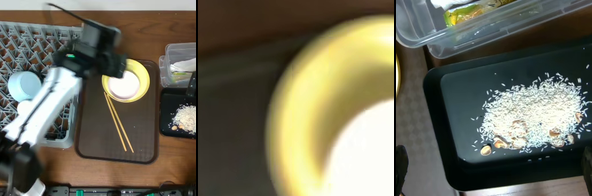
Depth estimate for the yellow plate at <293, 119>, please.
0.279 m.
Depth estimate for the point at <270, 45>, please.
0.307 m.
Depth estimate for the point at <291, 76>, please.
0.281 m.
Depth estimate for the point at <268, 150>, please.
0.292 m.
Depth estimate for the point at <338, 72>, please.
0.293 m.
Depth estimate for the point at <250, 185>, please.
0.288 m.
